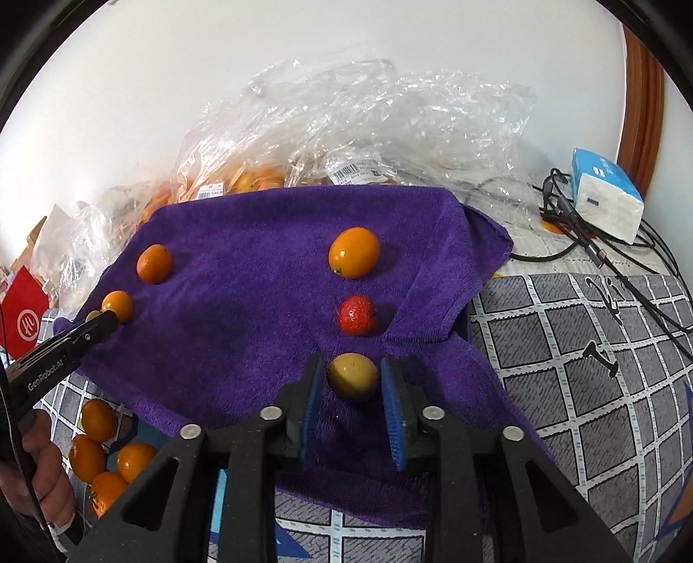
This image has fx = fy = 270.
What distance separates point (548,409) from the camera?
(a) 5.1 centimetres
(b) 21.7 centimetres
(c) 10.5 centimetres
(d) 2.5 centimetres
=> c
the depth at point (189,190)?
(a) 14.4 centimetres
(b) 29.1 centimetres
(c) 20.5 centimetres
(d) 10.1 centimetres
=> b
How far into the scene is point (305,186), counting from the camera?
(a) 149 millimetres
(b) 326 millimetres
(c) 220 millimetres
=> c
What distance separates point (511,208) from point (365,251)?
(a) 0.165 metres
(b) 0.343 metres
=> a
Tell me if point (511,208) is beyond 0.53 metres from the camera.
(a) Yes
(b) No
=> b
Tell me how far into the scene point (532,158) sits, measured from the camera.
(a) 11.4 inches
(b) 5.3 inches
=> a
